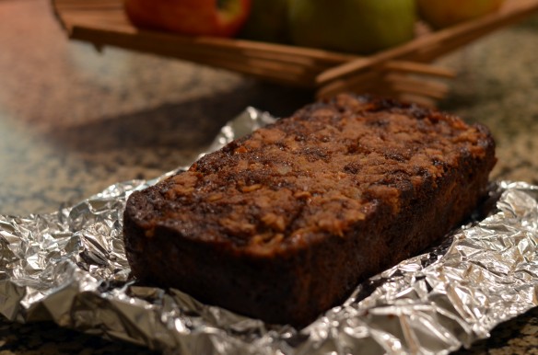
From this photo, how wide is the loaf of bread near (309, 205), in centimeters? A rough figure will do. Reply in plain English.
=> The real width of the loaf of bread near (309, 205) is roughly 9cm.
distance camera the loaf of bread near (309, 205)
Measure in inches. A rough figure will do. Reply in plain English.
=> The camera is separated from the loaf of bread near (309, 205) by 19in.
